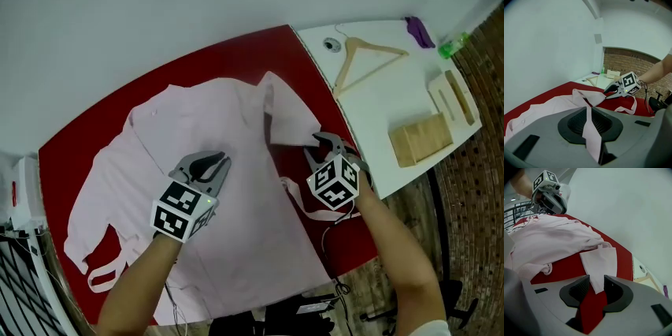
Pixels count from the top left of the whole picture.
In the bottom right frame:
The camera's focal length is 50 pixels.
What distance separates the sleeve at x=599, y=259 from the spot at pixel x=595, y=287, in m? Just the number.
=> 0.09
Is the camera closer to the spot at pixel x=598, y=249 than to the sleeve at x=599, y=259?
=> no
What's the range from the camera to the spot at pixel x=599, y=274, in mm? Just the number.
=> 132
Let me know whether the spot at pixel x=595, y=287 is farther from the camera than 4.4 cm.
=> yes
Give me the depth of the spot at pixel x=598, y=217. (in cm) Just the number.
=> 44
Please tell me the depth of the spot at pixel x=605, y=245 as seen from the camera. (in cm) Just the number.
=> 22
